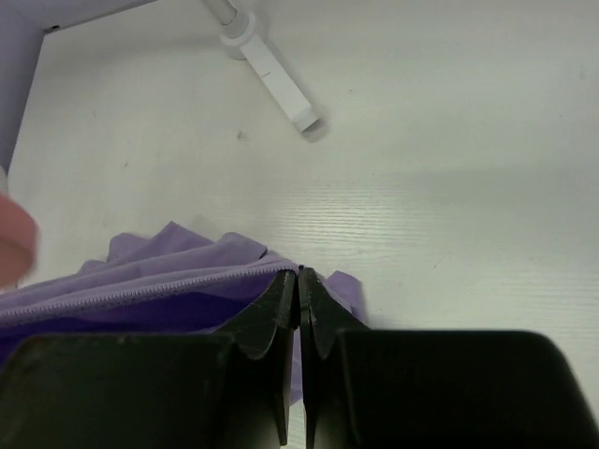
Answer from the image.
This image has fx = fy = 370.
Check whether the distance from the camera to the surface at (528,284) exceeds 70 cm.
no

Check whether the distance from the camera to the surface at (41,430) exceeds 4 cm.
no

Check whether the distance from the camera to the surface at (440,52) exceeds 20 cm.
yes

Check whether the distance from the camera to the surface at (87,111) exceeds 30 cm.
yes

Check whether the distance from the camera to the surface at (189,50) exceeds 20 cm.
yes

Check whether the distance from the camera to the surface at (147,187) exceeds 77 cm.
no

